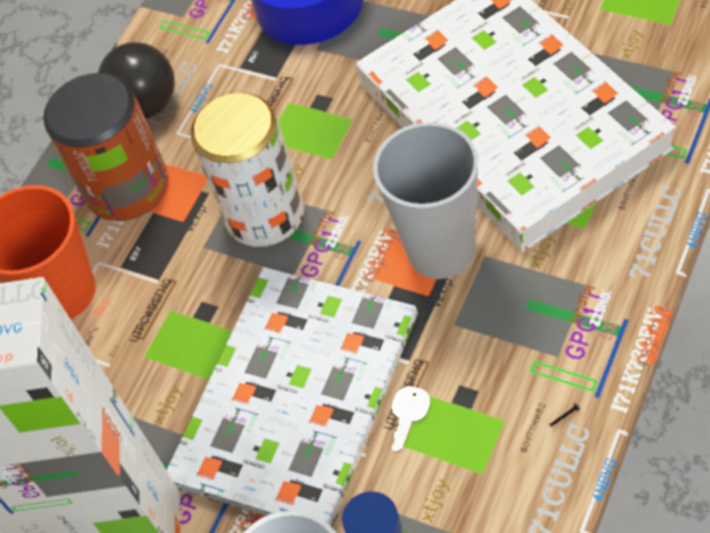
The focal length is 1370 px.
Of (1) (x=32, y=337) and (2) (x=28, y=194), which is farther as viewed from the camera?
(2) (x=28, y=194)

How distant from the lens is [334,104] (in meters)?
1.178

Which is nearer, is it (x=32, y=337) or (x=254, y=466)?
(x=32, y=337)

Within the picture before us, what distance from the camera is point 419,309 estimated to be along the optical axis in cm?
105.5

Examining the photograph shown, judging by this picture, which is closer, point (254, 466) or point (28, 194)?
point (254, 466)

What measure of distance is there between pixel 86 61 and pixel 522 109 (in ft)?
4.198

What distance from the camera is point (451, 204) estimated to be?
971 millimetres

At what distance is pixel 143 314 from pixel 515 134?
329 millimetres

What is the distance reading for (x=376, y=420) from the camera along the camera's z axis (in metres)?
1.010

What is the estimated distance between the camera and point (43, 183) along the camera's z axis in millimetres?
1179

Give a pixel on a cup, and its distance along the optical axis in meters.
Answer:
(32, 239), 1.097 meters

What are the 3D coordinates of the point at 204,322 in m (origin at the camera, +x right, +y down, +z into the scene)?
(-0.118, 0.044, 1.078)

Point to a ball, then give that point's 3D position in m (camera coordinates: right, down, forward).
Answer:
[142,74], at (-0.178, -0.160, 1.149)

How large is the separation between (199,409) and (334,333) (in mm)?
116

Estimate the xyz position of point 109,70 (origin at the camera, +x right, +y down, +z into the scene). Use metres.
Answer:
(-0.207, -0.164, 1.153)

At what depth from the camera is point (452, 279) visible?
1.066 metres

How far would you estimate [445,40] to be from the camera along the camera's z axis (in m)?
1.159

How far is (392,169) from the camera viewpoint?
102.1 centimetres

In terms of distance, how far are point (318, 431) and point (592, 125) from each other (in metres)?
0.329
